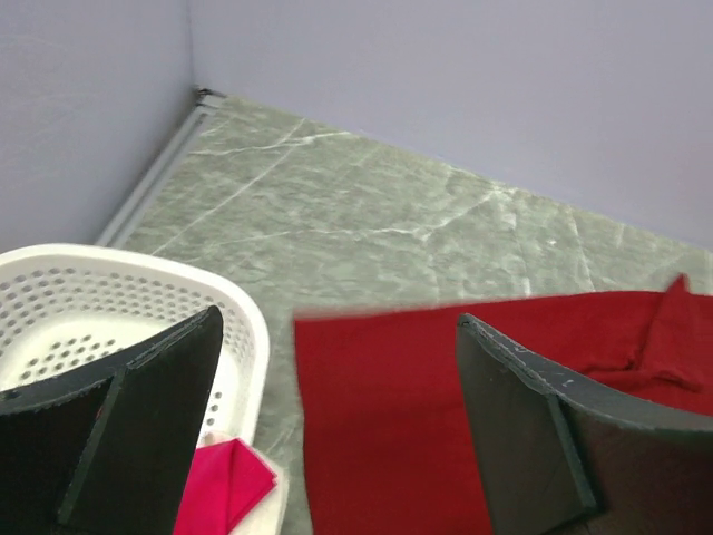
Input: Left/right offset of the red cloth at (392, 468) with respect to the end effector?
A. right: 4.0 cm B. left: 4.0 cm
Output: A.
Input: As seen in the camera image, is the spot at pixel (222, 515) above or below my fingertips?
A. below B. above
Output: A.
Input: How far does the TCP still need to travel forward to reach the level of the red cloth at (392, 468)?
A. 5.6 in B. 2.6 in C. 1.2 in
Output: C.
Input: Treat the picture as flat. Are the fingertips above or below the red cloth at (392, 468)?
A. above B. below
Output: A.
